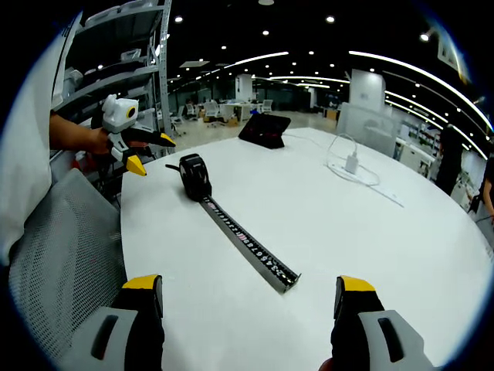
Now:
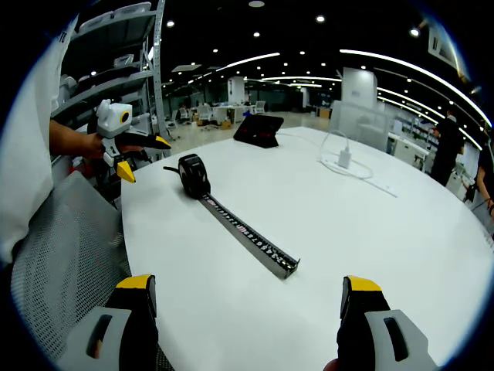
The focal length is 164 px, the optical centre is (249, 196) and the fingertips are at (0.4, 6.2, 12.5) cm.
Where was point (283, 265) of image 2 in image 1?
[283, 279]
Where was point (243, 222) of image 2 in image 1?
[243, 230]
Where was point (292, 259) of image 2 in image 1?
[292, 273]
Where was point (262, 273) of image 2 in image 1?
[261, 284]
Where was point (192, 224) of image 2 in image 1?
[191, 226]
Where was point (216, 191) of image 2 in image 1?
[217, 194]
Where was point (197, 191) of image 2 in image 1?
[198, 193]
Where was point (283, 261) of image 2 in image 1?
[283, 274]
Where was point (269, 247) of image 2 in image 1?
[270, 259]
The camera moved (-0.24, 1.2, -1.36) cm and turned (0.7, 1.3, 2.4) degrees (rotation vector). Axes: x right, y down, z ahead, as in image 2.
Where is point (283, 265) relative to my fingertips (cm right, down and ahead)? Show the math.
Match in image 1: (283, 279)
Lens distortion: too large to triangulate
Depth ≈ 18.9 cm
Right of the camera ≈ 4.3 cm
Down from the camera ≈ 8.6 cm
Offset = (right, down, depth) − fingertips = (4.3, 8.6, 18.9) − (0.4, 6.2, 12.5) = (3.9, 2.4, 6.4) cm
Between the fingers? no
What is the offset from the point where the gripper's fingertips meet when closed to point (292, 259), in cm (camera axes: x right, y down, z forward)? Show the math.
Match in image 1: (292, 273)
Lens distortion: too large to triangulate
Depth ≈ 19.5 cm
Right of the camera ≈ 5.5 cm
Down from the camera ≈ 8.1 cm
Offset = (right, down, depth) − fingertips = (5.5, 8.1, 19.5) − (0.4, 6.2, 12.5) = (5.1, 1.9, 7.0) cm
Between the fingers? no
